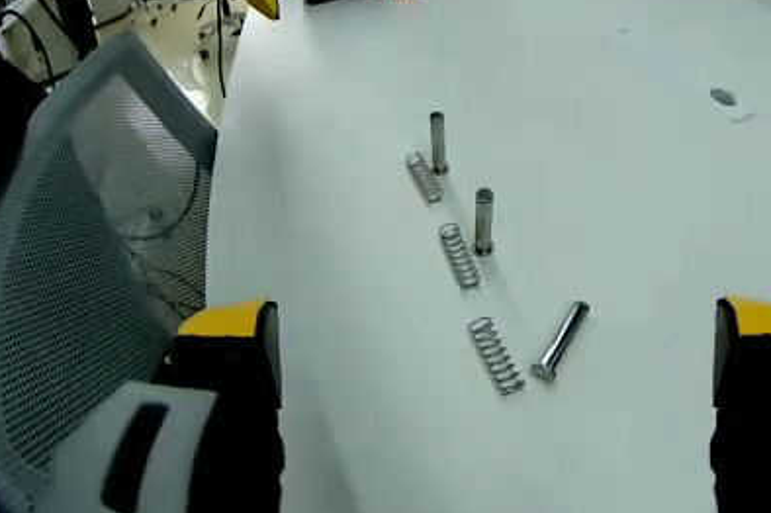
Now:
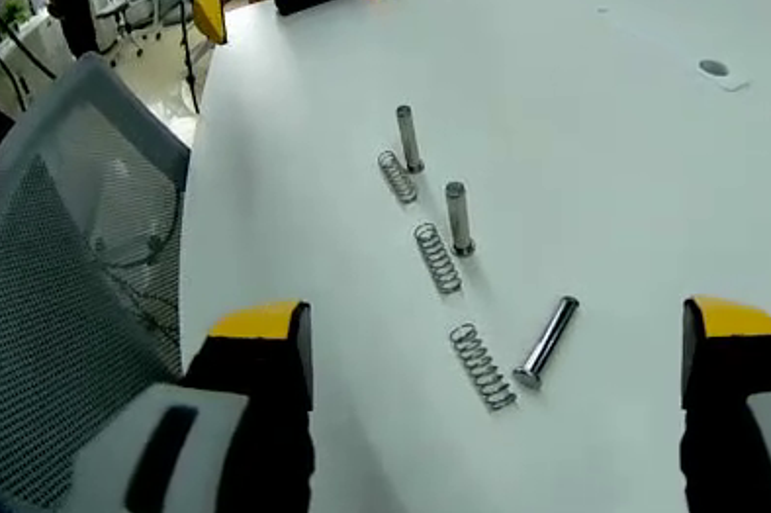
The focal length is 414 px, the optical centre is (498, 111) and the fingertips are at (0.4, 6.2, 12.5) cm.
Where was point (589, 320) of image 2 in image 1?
[599, 323]
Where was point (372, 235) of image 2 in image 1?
[396, 230]
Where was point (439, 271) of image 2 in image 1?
[460, 267]
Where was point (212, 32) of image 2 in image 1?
[266, 9]
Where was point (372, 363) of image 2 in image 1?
[394, 347]
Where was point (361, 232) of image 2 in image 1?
[385, 226]
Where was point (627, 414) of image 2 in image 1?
[636, 411]
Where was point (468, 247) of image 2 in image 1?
[488, 248]
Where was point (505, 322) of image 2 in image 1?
[520, 318]
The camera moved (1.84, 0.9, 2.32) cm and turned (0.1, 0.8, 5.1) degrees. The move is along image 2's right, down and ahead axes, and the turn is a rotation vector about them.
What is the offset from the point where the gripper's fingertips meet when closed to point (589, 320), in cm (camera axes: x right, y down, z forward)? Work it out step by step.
In image 1: (599, 323)
Lens distortion: too large to triangulate
Estimated depth ≈ 21.8 cm
Right of the camera ≈ 5.4 cm
Down from the camera ≈ 12.3 cm
Offset = (right, down, depth) - fingertips = (5.4, 12.3, 21.8) - (0.4, 6.2, 12.5) = (5.0, 6.1, 9.3) cm
If I closed now, would that point be between the fingertips? no
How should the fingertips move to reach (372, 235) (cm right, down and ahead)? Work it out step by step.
In image 1: (396, 230)
Lens distortion: too large to triangulate
Estimated depth ≈ 27.5 cm
Right of the camera ≈ -8.9 cm
Down from the camera ≈ 8.8 cm
Offset = (right, down, depth) - fingertips = (-8.9, 8.8, 27.5) - (0.4, 6.2, 12.5) = (-9.3, 2.6, 15.0) cm
If I closed now, would that point be between the fingertips? no
